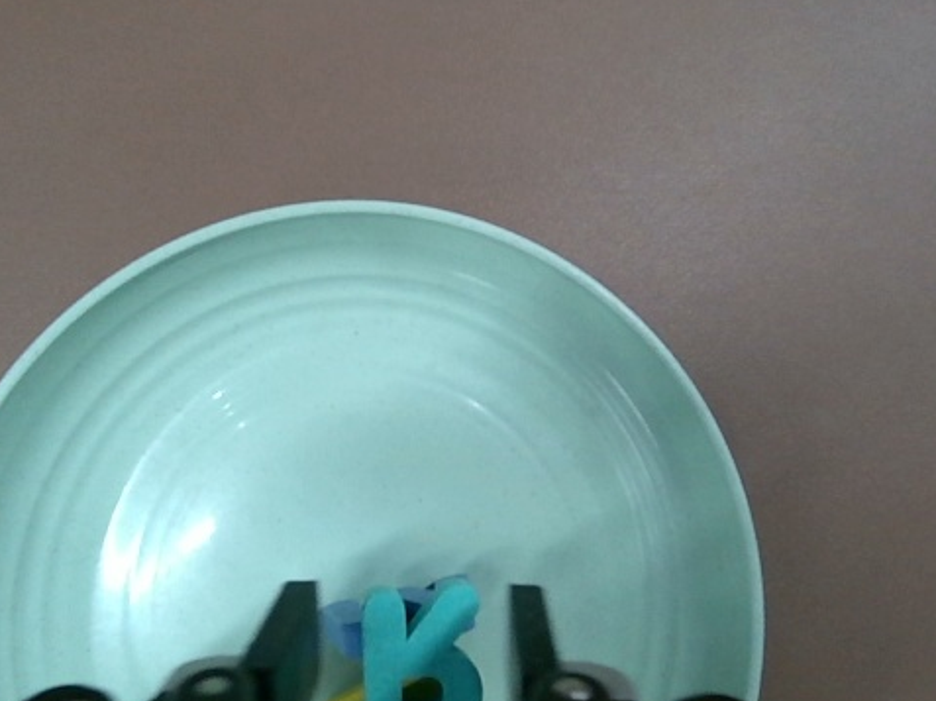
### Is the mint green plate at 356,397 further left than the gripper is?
yes

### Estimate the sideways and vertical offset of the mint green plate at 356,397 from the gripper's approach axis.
It's 1.8 cm to the left and 4.8 cm up.

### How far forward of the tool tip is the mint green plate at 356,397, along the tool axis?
Roughly 5.0 cm ahead of the tips.

